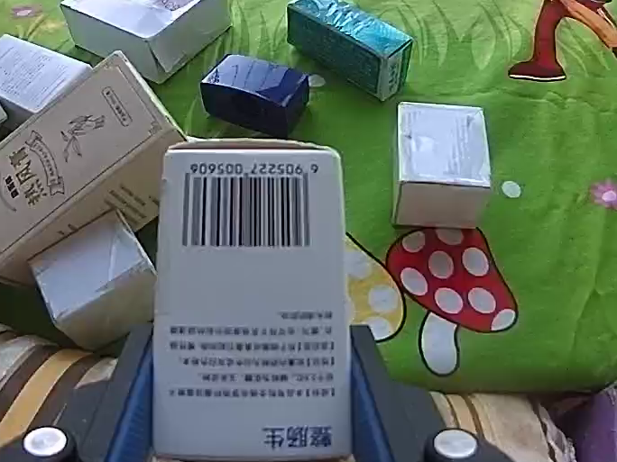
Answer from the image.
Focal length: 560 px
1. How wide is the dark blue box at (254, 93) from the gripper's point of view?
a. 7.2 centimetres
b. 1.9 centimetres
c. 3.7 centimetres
c
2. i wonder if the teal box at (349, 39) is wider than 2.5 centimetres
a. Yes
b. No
a
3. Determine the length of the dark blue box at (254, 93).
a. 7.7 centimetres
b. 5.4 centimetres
b
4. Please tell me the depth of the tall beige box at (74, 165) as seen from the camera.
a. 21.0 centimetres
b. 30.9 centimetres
a
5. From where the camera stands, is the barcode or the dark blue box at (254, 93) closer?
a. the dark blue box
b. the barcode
b
